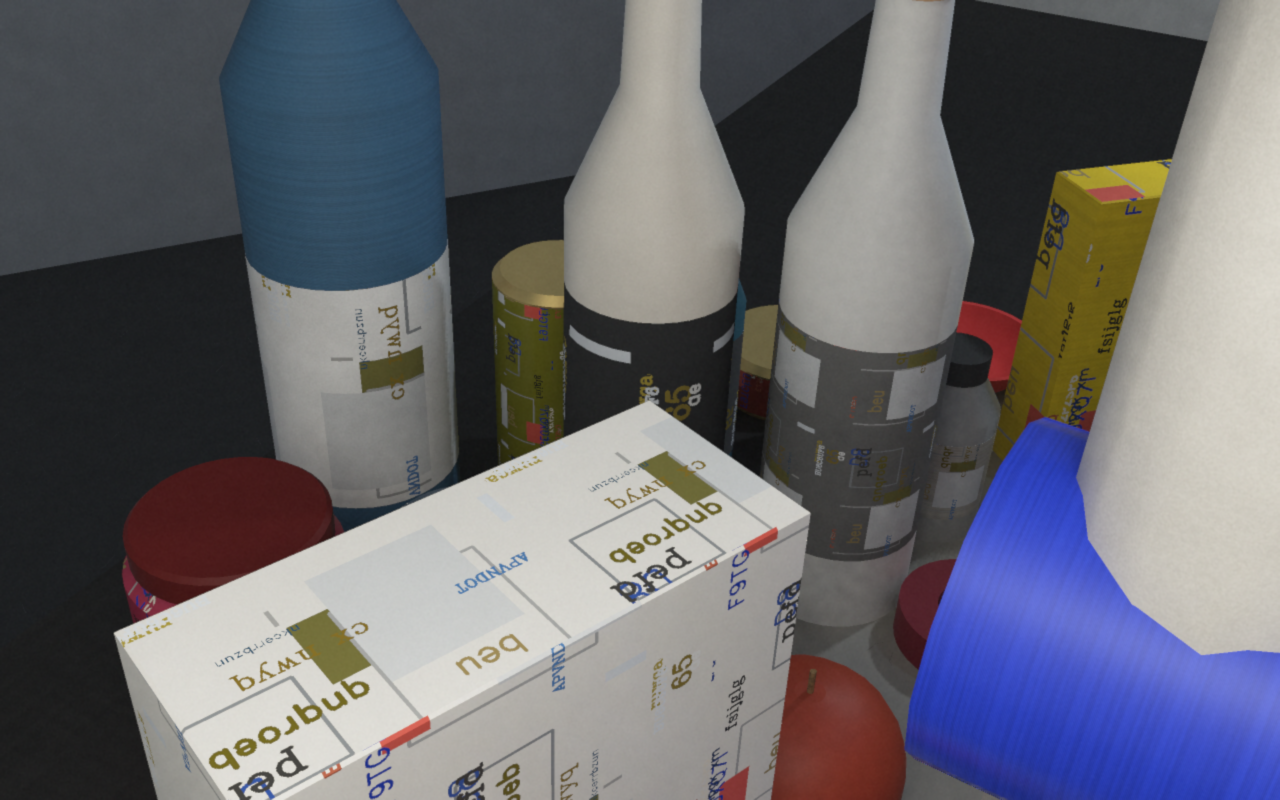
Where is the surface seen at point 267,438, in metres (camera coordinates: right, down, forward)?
(-0.644, 0.067, 2.218)

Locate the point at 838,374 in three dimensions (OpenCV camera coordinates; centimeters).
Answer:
(8.1, -1.0, 52.5)

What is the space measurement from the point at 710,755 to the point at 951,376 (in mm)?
303

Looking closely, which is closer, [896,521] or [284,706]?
[284,706]

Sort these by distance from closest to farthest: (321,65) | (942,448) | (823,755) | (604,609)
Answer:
(604,609) → (823,755) → (321,65) → (942,448)

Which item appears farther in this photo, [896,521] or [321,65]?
[896,521]

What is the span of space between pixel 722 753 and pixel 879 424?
210 millimetres

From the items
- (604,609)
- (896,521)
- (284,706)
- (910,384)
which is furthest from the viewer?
(896,521)

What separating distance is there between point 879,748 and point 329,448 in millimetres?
276

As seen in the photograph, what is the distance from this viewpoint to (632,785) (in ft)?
1.106

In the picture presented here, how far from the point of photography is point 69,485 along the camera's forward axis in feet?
6.860

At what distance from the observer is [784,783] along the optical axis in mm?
448

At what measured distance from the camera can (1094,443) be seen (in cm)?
28.2

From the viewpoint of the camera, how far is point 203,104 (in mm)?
2673

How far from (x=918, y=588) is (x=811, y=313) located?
0.155 m

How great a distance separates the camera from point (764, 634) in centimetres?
34.6

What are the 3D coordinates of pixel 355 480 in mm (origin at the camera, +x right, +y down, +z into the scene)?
(-130, 37, 588)

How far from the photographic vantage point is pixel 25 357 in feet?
7.889

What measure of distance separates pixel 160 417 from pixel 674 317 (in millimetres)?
1933

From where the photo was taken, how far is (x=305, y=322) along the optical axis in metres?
0.543

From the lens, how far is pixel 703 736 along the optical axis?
1.148ft

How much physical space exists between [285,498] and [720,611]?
0.237m

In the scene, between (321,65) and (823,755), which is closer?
(823,755)
